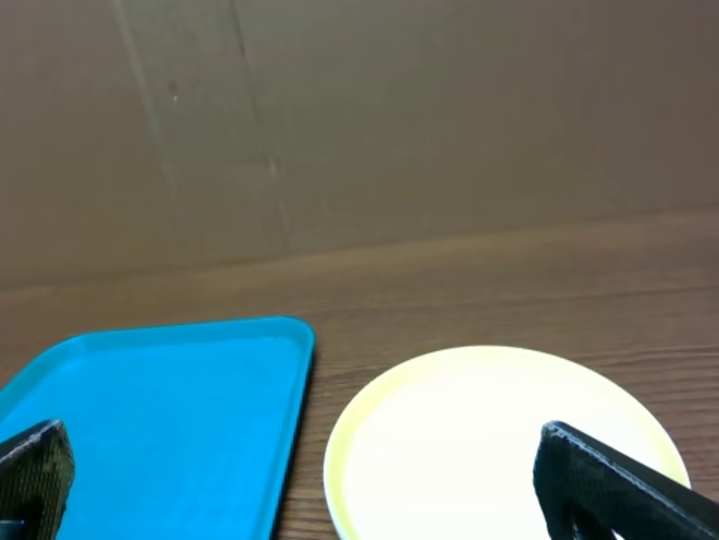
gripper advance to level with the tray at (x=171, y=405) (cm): 25.0
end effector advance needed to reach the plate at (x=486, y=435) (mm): 162
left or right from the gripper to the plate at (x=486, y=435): right
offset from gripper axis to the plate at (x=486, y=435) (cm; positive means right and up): (11.5, -15.1)
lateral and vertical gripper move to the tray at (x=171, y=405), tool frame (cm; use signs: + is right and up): (-11.1, -20.3)
